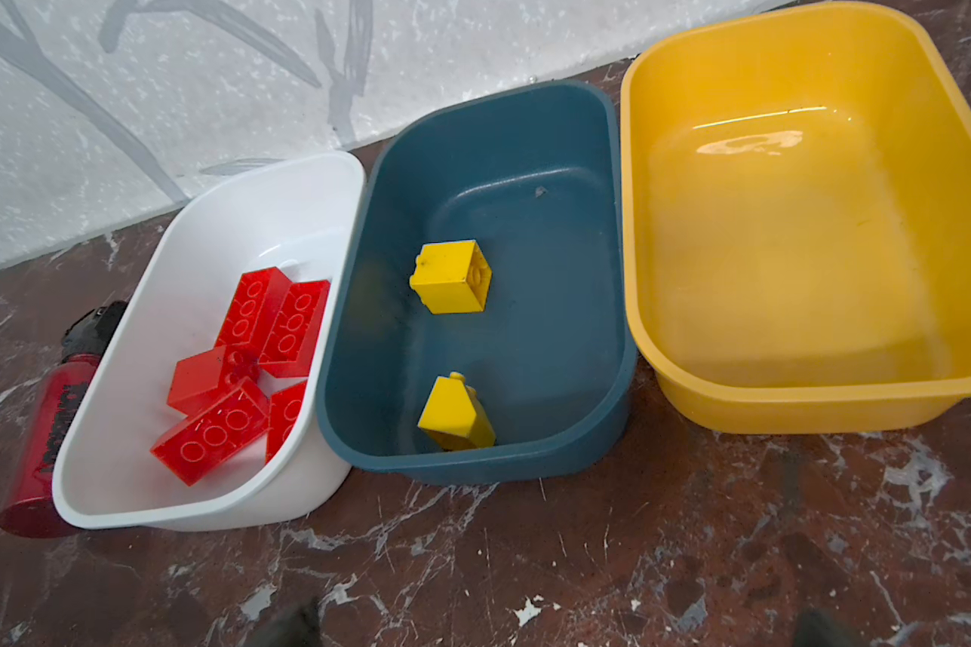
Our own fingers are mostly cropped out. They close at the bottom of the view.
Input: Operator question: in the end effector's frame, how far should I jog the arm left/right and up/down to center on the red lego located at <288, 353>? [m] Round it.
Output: Shift 0.17 meters left and 0.07 meters down.
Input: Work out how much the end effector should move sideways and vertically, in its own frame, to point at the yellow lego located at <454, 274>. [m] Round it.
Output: Shift 0.06 meters left and 0.02 meters down.
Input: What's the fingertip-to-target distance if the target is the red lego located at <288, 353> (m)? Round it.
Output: Close to 0.30 meters.
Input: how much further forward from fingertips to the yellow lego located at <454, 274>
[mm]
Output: Roughly 242 millimeters.
